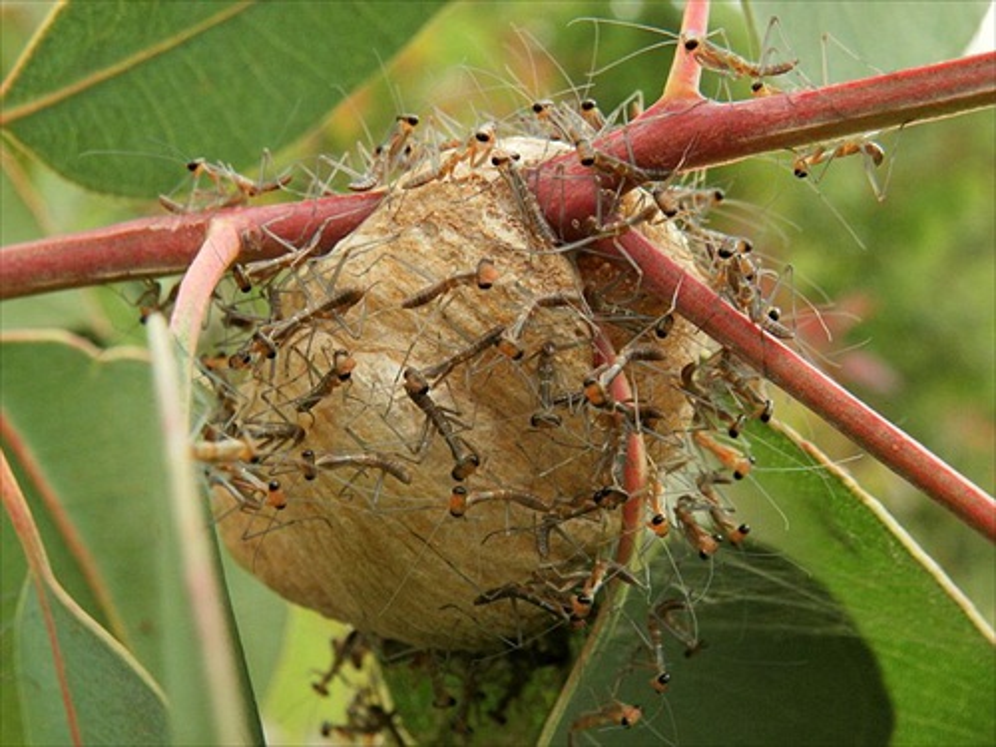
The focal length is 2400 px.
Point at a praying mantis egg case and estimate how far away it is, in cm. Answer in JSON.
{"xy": [481, 399], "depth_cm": 16.0}
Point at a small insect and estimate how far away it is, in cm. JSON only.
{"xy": [224, 186], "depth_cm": 17.7}
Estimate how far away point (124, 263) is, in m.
0.167
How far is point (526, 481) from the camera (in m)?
0.161
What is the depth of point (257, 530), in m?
0.173
